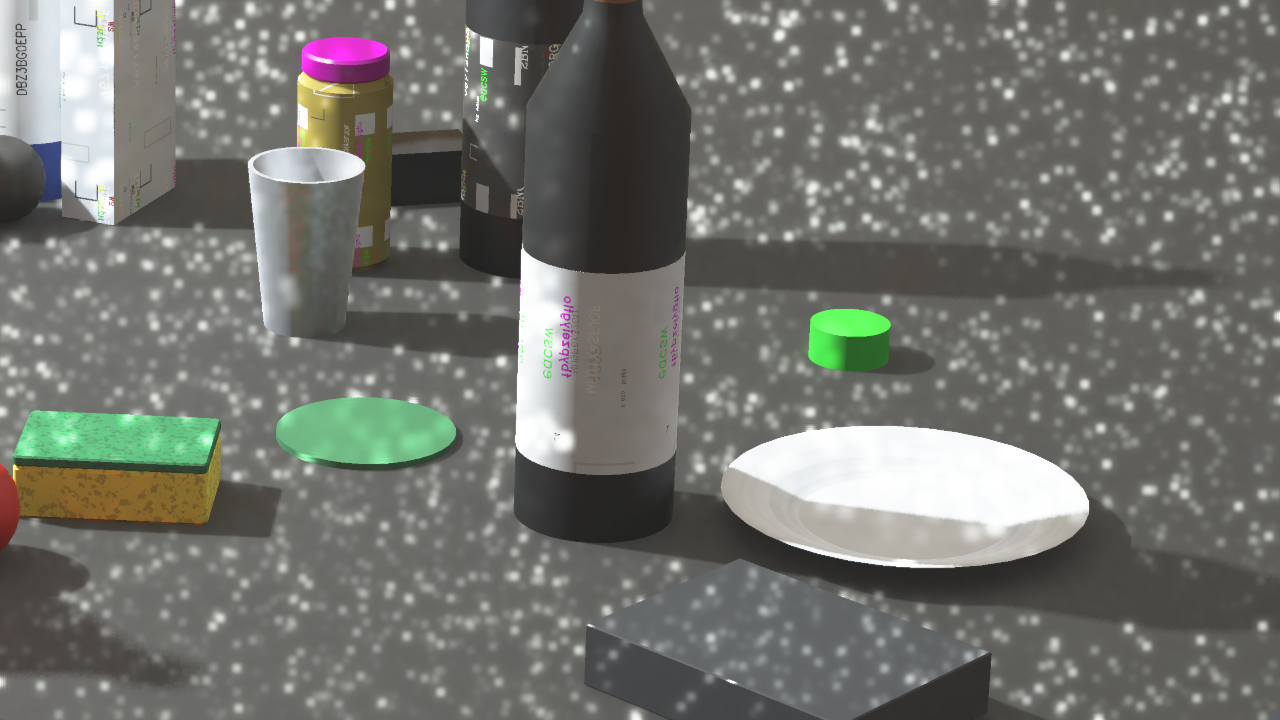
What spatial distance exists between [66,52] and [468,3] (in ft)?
0.885

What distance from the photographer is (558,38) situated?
2.656 metres

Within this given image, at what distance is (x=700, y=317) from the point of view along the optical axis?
2656mm

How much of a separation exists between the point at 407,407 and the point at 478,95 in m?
0.280

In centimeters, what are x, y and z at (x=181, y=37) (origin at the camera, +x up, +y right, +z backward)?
(24.0, -34.1, -317.7)

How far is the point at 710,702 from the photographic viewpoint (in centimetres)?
209.1

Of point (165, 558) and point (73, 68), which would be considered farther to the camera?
point (73, 68)

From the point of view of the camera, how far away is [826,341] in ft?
8.454

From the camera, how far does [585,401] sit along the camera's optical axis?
7.507ft

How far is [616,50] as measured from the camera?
88.20 inches

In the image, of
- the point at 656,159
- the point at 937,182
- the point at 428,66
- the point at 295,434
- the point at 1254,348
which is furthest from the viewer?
the point at 428,66

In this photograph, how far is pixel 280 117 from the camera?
3004mm

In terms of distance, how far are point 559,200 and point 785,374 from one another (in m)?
0.352

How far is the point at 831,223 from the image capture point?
9.304ft

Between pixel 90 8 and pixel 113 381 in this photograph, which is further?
pixel 90 8

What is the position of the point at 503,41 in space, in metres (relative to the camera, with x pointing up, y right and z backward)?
(0.198, -0.085, -2.658)

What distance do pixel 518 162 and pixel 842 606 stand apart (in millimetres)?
599
